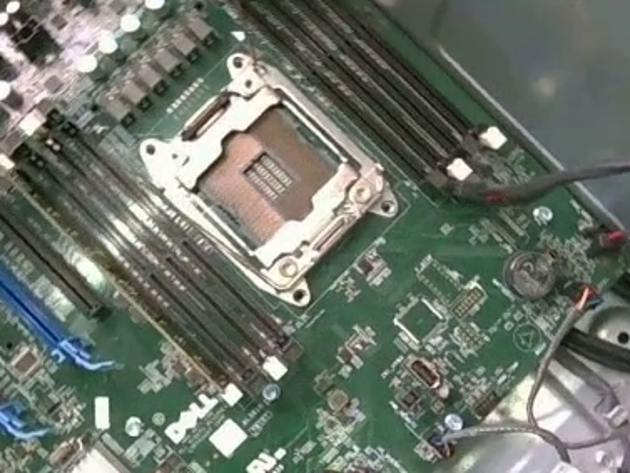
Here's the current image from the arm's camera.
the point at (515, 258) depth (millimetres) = 291
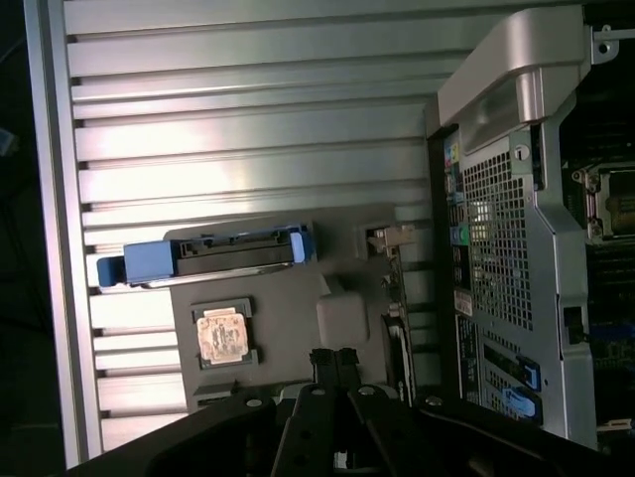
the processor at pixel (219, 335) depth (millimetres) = 351
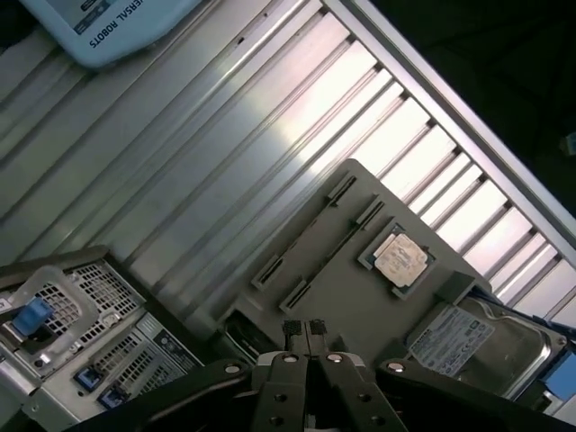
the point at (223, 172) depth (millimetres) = 361
